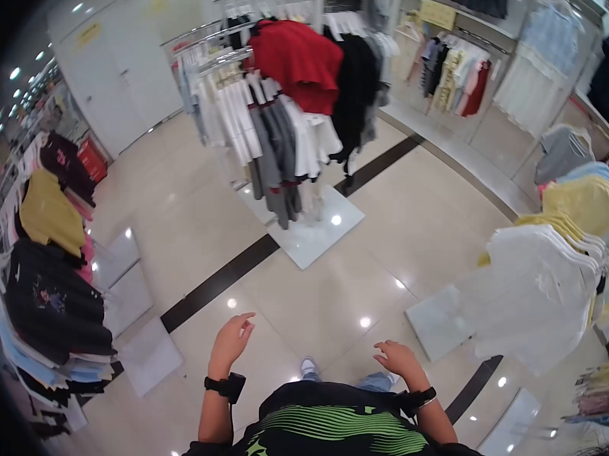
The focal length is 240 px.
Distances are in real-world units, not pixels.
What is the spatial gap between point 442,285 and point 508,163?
1422 mm

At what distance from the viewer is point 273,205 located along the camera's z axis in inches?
38.92

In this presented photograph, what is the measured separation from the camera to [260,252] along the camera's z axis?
163.7 centimetres

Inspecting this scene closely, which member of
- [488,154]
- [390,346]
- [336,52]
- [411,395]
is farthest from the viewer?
[488,154]

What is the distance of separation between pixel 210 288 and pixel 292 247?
2.103 ft

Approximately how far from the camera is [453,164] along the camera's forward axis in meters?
2.018

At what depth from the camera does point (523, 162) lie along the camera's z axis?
137.9cm

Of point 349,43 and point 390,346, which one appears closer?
point 390,346

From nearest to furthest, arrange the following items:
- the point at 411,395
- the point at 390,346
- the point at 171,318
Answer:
the point at 411,395 → the point at 390,346 → the point at 171,318

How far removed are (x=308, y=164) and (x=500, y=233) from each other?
0.676m

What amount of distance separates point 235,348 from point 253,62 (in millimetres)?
729

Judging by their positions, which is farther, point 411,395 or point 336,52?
point 336,52

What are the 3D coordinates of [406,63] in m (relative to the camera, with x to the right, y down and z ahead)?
(0.841, -1.447, 1.580)

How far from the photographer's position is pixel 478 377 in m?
1.045

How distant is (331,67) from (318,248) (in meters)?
1.155

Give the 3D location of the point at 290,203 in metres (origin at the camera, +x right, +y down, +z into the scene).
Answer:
(-0.059, -0.102, 1.018)

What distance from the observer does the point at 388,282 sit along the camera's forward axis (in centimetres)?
143.8

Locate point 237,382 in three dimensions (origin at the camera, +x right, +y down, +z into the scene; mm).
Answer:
(-144, 310, 398)

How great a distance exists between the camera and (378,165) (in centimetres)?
205.4

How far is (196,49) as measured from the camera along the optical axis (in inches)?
32.83

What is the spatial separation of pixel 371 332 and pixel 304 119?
47.83 inches

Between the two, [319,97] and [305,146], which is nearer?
[319,97]

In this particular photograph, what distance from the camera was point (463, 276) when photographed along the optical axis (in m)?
0.796
